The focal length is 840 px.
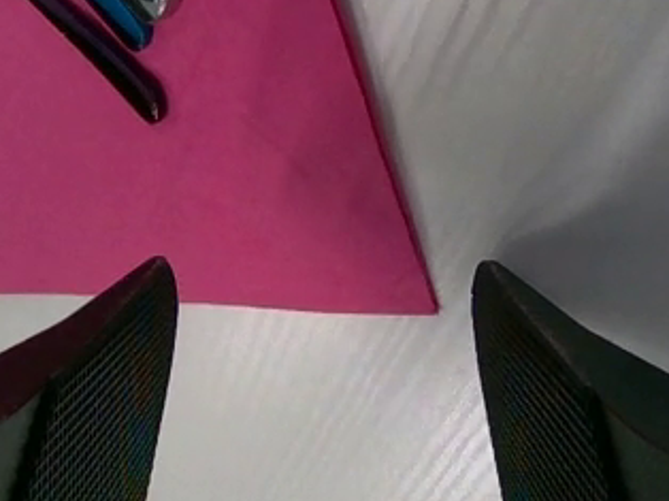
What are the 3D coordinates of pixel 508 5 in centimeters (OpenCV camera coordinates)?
(2.7, -3.8, 12.6)

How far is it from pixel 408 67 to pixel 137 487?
0.080m

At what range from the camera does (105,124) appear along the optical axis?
20.5 cm

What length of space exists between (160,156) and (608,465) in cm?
14.1

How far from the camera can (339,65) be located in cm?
15.0

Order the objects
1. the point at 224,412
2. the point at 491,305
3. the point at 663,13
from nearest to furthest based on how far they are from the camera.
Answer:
the point at 663,13
the point at 491,305
the point at 224,412

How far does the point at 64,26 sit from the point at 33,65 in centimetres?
2.6

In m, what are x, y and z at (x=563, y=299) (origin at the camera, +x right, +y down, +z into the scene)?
(0.039, 0.008, 0.144)

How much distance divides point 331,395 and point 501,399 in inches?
2.88

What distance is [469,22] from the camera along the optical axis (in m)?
0.132

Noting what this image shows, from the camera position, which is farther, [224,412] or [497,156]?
[224,412]

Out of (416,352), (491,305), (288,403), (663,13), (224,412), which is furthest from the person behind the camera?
(224,412)

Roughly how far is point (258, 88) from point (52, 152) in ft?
0.281

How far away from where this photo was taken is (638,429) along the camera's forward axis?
79 millimetres

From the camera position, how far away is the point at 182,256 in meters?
0.208

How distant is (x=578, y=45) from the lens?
12.2 centimetres

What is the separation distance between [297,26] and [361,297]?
0.057 m

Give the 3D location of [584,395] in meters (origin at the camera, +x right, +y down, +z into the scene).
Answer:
(0.027, 0.015, 0.090)

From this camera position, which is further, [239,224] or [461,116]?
[239,224]

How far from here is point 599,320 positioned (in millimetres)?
142

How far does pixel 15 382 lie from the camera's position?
0.301 ft

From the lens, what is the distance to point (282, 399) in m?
0.210

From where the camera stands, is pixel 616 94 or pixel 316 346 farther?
pixel 316 346
